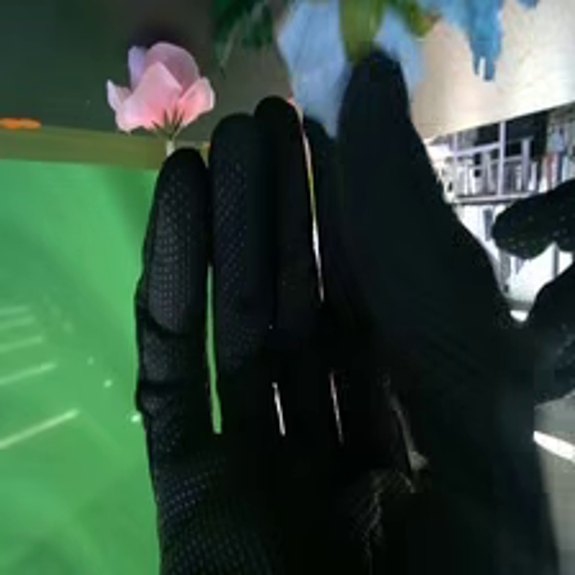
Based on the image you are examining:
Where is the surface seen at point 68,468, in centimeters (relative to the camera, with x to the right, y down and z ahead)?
(-76.0, 35.2, 98.3)

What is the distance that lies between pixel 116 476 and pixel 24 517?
0.253 m

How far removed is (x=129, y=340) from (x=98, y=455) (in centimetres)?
25.1

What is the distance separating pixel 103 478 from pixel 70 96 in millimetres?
1123

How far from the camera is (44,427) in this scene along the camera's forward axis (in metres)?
0.936

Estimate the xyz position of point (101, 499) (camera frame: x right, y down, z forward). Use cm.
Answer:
(-69.0, 43.9, 105.0)

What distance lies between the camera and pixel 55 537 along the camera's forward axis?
966mm

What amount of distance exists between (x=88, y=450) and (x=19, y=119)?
1.047 meters

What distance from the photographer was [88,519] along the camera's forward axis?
102.8 cm

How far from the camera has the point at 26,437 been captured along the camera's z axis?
35.66 inches

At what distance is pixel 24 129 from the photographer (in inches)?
8.61

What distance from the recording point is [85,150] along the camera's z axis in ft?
0.918

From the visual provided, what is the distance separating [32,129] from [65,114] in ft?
0.128

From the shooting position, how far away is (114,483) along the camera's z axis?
1075 millimetres

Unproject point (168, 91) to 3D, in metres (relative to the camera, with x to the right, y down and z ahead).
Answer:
(-0.058, -0.052, 0.138)

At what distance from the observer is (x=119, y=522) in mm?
1093

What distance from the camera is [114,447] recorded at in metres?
1.070

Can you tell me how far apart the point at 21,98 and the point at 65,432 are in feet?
3.441
